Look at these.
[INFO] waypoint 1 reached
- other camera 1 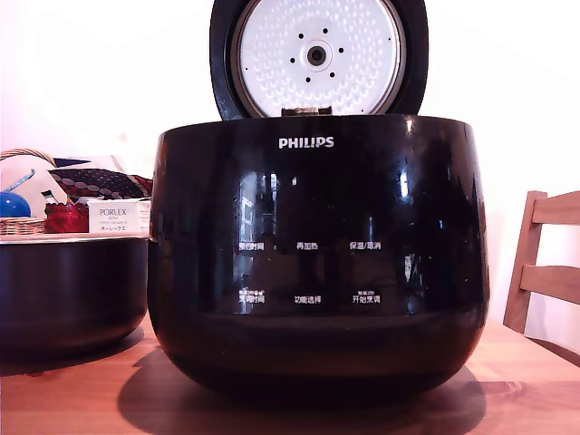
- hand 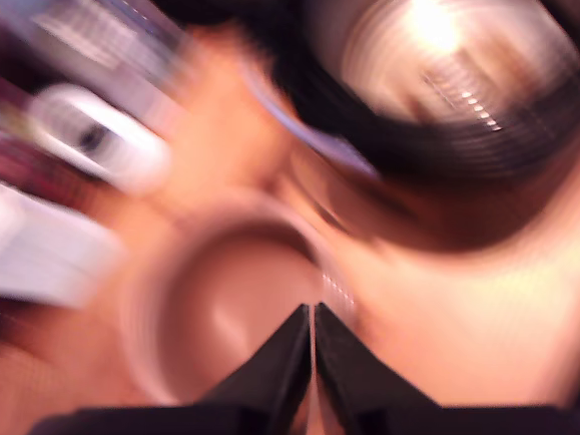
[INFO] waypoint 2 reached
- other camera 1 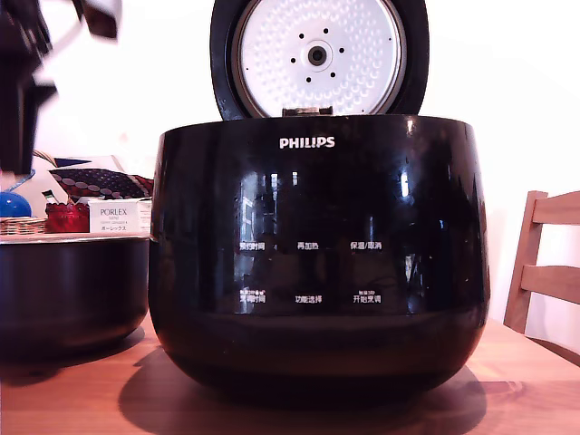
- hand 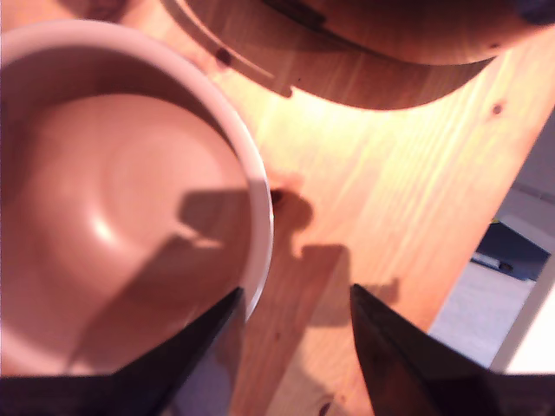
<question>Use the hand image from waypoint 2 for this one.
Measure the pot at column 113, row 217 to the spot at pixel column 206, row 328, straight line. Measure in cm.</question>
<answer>21.6cm</answer>
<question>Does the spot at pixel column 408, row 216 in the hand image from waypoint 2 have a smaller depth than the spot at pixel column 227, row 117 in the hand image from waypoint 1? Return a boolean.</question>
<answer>true</answer>
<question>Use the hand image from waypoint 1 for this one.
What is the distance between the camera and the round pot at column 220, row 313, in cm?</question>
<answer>44.9cm</answer>
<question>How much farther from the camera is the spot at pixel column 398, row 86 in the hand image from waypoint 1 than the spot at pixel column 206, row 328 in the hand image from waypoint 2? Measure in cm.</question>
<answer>33.4cm</answer>
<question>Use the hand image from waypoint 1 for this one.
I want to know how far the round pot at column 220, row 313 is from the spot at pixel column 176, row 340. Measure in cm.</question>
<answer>5.1cm</answer>
